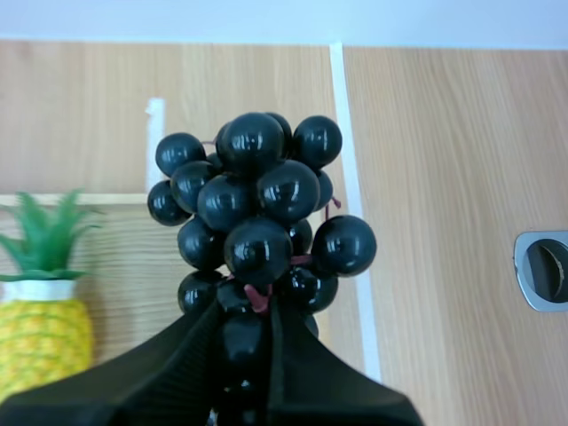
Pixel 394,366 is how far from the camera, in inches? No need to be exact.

Estimated at 11 inches.

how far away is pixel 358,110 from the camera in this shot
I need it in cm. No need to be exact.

Somewhere near 32 centimetres.

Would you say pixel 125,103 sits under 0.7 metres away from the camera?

Yes.

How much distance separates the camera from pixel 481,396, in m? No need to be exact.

0.27 metres, roughly.

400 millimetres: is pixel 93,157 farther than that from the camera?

No.

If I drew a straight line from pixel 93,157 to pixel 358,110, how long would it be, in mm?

I'd say 234 millimetres.

